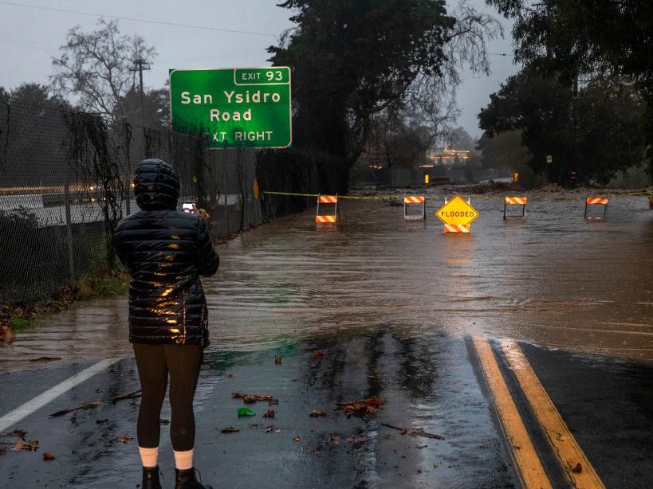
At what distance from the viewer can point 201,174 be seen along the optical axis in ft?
66.3

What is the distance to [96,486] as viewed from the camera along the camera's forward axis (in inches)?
181

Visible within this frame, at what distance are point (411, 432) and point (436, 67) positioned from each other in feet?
148

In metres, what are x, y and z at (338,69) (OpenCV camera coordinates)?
(0.63, -9.24, 47.41)

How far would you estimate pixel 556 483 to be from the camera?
14.9 ft

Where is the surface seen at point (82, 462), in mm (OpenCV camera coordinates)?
(-1360, 1216, 5005)

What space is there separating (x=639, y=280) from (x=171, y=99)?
1514cm

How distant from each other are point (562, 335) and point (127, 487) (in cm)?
538

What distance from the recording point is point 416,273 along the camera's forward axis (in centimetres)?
1407

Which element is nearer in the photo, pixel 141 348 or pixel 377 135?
pixel 141 348

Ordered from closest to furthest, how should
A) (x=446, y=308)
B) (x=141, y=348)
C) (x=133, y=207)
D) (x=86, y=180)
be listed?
(x=141, y=348)
(x=446, y=308)
(x=86, y=180)
(x=133, y=207)

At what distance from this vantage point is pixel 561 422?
5648 millimetres

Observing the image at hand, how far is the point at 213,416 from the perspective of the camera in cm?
591

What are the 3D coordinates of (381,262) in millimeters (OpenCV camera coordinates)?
(972, 317, 15877)

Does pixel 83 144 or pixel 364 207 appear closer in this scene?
pixel 83 144

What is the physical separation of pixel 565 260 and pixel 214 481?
12.1 m

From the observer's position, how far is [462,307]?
10.8 metres

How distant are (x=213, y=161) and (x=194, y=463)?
57.2 ft

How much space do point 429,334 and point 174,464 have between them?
175 inches

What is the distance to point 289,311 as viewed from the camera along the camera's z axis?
34.9 ft

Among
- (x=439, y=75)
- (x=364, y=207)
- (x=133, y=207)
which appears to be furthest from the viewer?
(x=439, y=75)

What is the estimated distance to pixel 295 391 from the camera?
21.6ft
